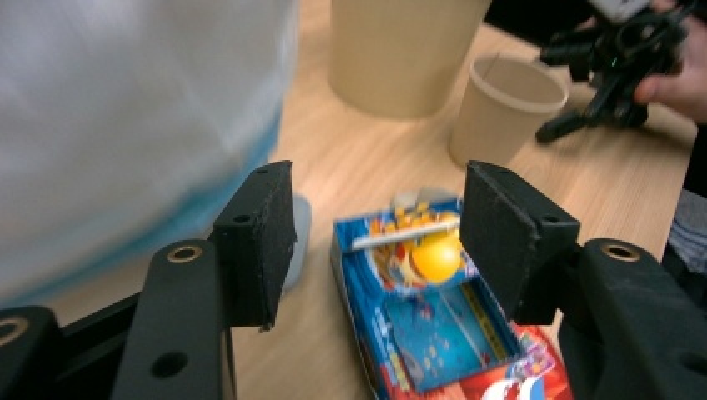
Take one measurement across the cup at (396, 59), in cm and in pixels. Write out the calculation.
Physical size ≈ 12.2 cm
Endpoints: (330, 59), (464, 59)
Apparent size = 464 − 330 = 134 px
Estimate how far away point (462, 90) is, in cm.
41.2
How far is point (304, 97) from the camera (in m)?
0.362
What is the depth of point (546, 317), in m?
0.084
